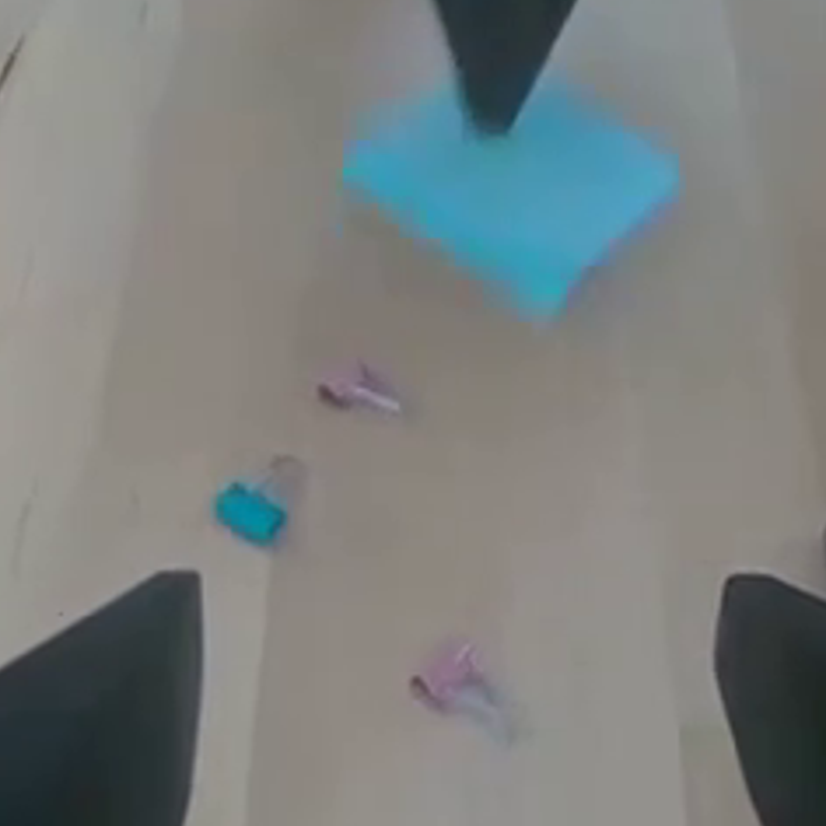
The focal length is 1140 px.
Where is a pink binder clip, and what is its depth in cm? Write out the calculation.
Position in the image: (456, 691)
Edge pixels: (432, 659), (513, 741)
Size in the image = √((513 - 432)² + (741 - 659)²) = 115 px
Real size ≈ 2.5 cm
Distance from the camera = focal length × real size / size in the image = 1140 × 2.5 / 115 = 24.8 cm
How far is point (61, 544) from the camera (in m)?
0.26
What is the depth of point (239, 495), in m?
0.27
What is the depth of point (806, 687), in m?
0.09
